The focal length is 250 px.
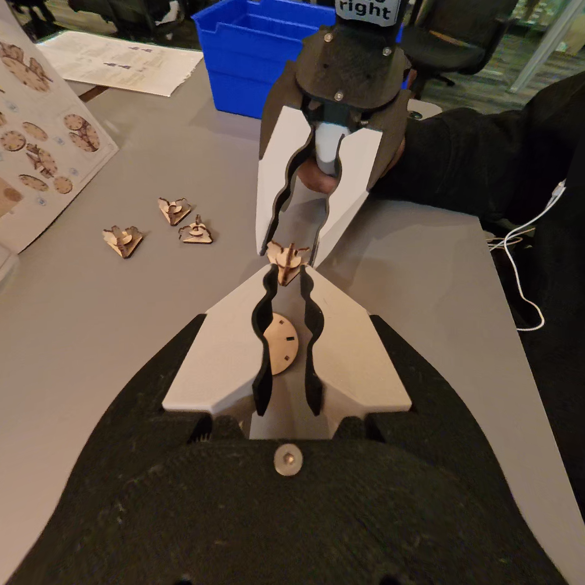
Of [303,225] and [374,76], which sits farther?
[303,225]

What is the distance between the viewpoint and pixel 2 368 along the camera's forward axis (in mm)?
170

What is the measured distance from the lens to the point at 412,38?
1507 millimetres

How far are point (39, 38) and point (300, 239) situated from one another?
299.1 cm

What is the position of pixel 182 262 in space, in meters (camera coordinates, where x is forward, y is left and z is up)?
(0.233, 0.104, 0.029)

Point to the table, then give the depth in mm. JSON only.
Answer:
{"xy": [411, 285], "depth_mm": 248}

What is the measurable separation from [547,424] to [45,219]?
0.47 meters

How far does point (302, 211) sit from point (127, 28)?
226.0 centimetres

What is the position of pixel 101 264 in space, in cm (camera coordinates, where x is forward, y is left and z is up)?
(22.2, 17.3, 2.5)

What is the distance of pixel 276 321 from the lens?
0.21 m

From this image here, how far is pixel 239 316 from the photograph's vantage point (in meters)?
0.10

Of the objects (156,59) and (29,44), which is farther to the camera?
(156,59)

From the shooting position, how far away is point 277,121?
6.63 inches

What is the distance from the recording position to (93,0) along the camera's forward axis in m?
1.43

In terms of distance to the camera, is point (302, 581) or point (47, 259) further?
point (47, 259)

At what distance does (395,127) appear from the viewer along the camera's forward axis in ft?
0.53

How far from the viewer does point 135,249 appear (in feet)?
0.77

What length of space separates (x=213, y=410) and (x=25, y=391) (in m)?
0.19
